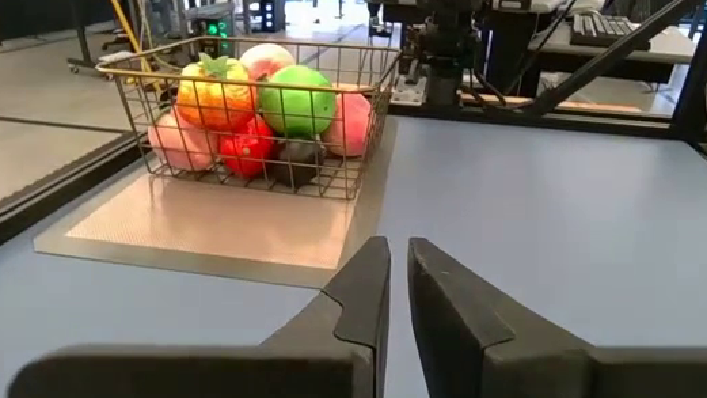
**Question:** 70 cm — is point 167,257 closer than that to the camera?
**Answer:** Yes.

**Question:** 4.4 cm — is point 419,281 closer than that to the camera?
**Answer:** No.

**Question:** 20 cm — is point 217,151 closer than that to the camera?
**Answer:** No.

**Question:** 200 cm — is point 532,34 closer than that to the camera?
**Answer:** Yes.

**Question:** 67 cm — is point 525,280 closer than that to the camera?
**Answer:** Yes.

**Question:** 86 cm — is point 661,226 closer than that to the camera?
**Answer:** Yes.

